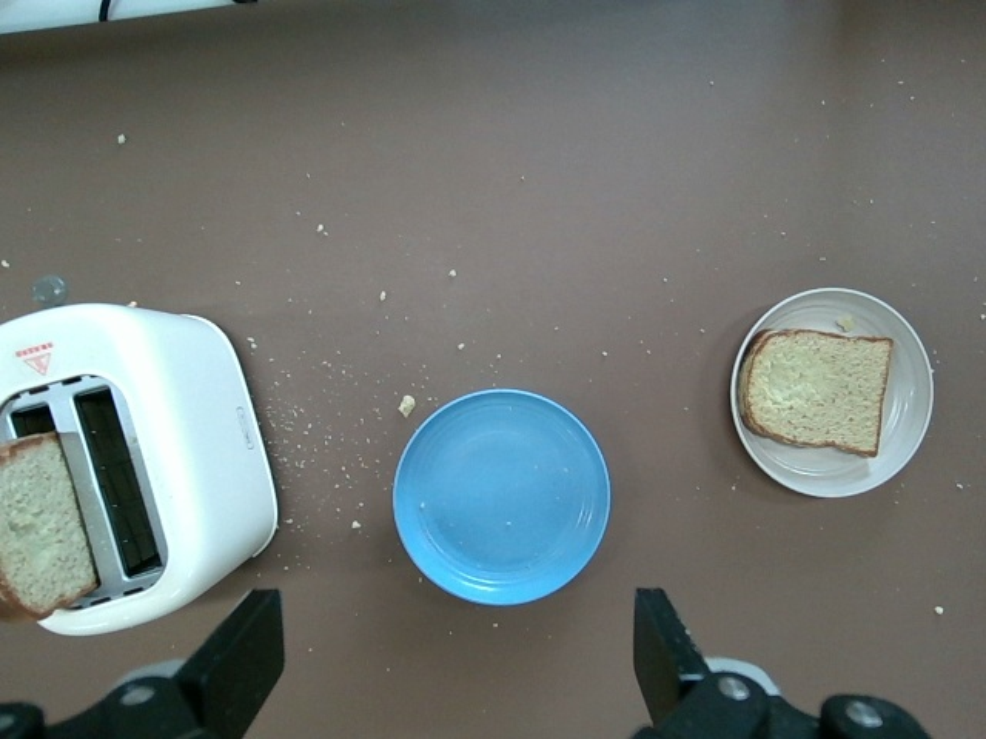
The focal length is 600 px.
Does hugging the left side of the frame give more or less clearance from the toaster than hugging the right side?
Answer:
Less.
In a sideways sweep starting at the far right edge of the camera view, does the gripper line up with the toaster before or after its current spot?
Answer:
After.
